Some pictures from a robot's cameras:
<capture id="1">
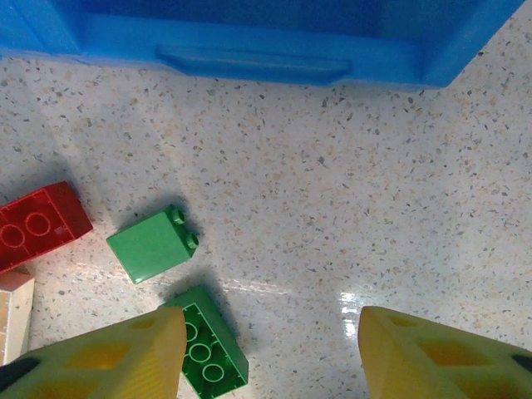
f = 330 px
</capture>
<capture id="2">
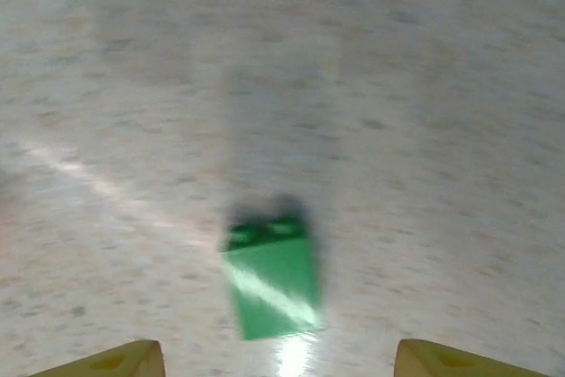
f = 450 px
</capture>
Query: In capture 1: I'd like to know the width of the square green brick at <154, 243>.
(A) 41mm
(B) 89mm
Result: A
